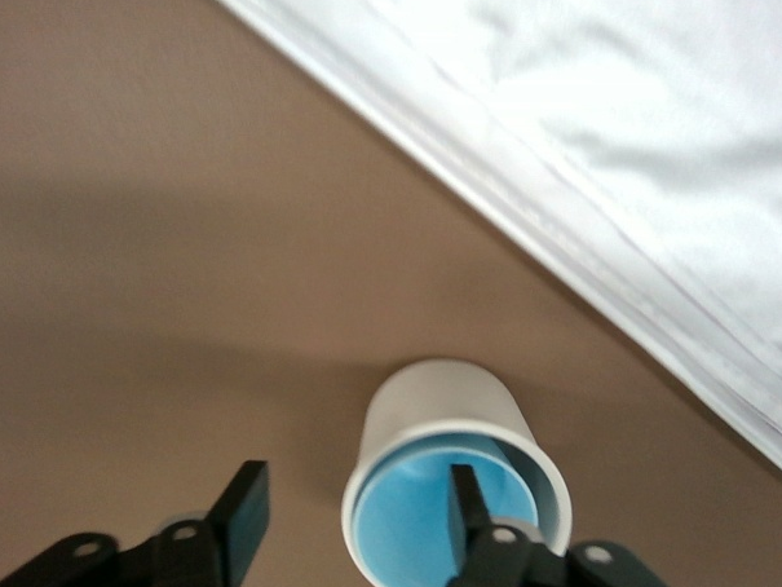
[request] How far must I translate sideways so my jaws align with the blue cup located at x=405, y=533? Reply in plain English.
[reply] Measured sideways from the fingers, the position of the blue cup located at x=405, y=533 is 18 millimeters to the right.
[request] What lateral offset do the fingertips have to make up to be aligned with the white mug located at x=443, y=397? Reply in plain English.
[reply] The left/right gap between the gripper fingers and the white mug located at x=443, y=397 measures 35 millimeters to the right.
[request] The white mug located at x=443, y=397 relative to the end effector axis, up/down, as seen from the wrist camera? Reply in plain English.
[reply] The gripper's vertical error to the white mug located at x=443, y=397, expressed in its own frame, is 18 millimeters up.
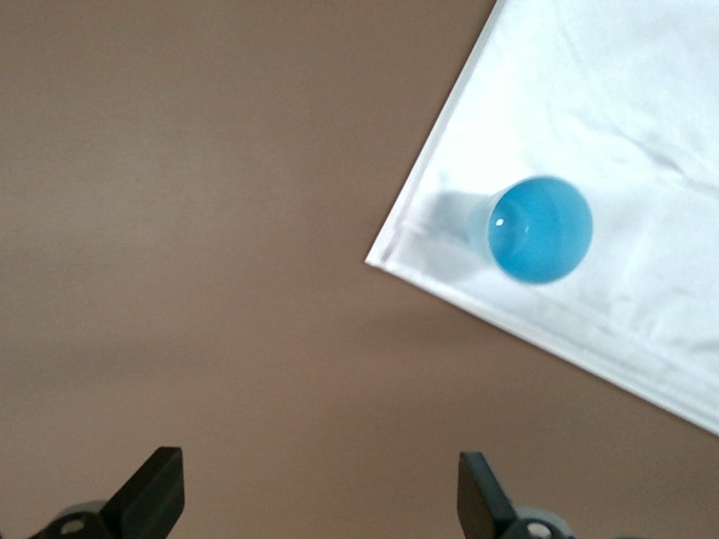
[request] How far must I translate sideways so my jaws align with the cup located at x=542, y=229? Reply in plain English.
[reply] Measured sideways from the fingers, the position of the cup located at x=542, y=229 is 166 millimeters to the right.
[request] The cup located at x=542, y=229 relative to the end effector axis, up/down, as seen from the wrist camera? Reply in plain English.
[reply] The gripper's vertical error to the cup located at x=542, y=229, expressed in its own frame, is 97 millimeters up.
